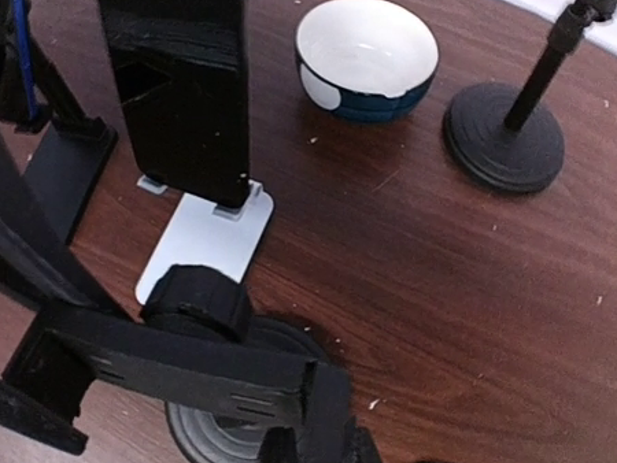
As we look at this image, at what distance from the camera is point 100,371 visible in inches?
4.16

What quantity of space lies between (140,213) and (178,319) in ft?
0.852

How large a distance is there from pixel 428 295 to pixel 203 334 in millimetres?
242

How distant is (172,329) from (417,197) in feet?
0.915

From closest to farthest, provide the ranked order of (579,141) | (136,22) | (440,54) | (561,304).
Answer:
1. (136,22)
2. (561,304)
3. (579,141)
4. (440,54)

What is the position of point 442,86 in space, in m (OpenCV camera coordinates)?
(0.122, -0.131, 0.398)

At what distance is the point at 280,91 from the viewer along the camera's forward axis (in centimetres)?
39.0

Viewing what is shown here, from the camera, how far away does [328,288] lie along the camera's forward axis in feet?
1.050

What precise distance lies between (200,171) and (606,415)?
330 mm

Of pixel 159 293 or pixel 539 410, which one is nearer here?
pixel 159 293

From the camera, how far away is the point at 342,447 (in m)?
0.079

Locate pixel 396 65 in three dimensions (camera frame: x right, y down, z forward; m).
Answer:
(0.074, -0.138, 0.365)

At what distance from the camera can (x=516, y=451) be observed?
0.274 metres

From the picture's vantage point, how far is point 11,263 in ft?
0.305

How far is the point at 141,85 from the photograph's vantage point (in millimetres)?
205

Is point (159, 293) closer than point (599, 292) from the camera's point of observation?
Yes

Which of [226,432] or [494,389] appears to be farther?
[494,389]

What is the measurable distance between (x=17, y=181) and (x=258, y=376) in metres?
0.066

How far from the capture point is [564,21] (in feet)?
0.798

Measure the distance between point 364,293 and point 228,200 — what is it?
0.393 feet

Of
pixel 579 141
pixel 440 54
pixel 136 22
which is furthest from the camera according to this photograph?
pixel 440 54

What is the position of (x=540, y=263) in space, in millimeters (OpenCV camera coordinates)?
(179, 27, 329)

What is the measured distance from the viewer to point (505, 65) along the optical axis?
16.32 inches
